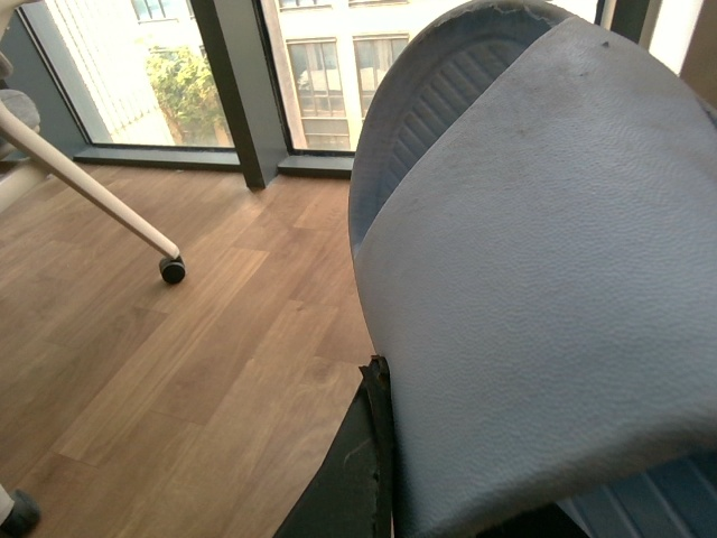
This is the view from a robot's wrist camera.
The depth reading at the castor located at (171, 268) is 101 centimetres.
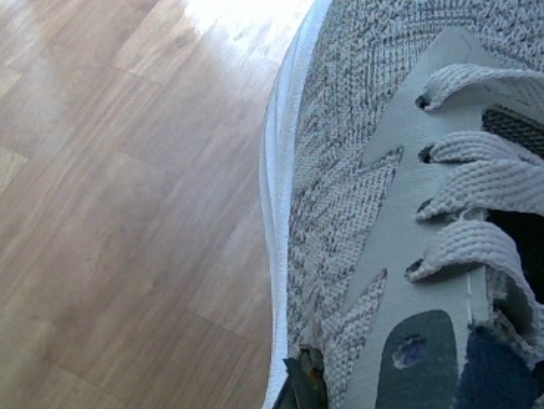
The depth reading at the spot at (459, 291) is 7 centimetres.
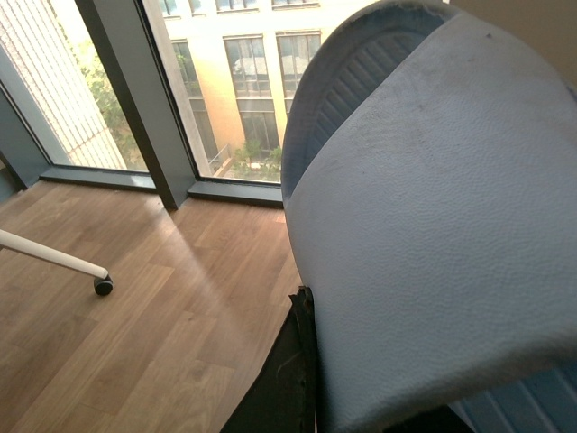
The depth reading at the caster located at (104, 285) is 100 centimetres.
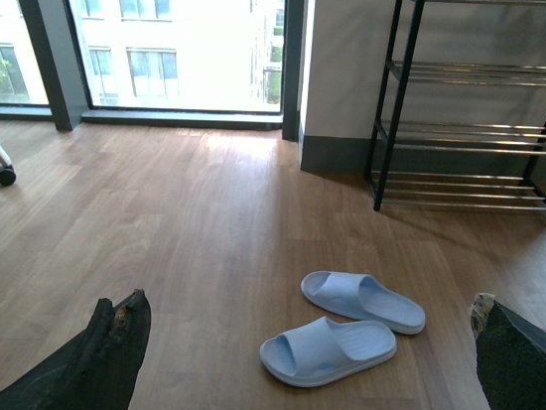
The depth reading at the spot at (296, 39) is 139 centimetres.
